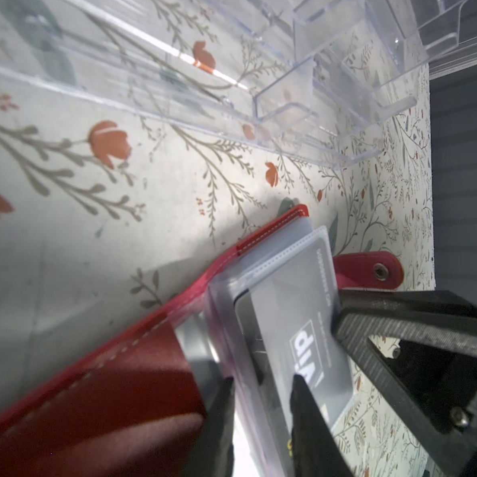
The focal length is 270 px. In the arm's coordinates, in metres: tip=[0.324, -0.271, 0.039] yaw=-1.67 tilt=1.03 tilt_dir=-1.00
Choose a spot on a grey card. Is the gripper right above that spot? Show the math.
Grey card: pixel (295, 299)
Where the gripper would land: (261, 388)
Gap right in the picture ≈ 0.015 m
Gap up in the picture ≈ 0.029 m
Picture right, in the arm's axes = (cos(yaw), sin(yaw)) = (cos(-1.67), sin(-1.67)) = (-0.099, -0.995)
Picture up, in the arm's axes = (-sin(yaw), cos(yaw)) = (0.995, -0.099)
Move = gap right · picture right + gap up · picture up = 0.015 · (-0.099, -0.995) + 0.029 · (0.995, -0.099) = (0.027, -0.018) m
New position = tip + move = (0.324, -0.271) + (0.027, -0.018) = (0.351, -0.289) m
Length of the move = √(0.027² + (-0.018)²) = 0.032 m
Lined up (within 0.02 m)? 0.032 ≥ 0.02, so no
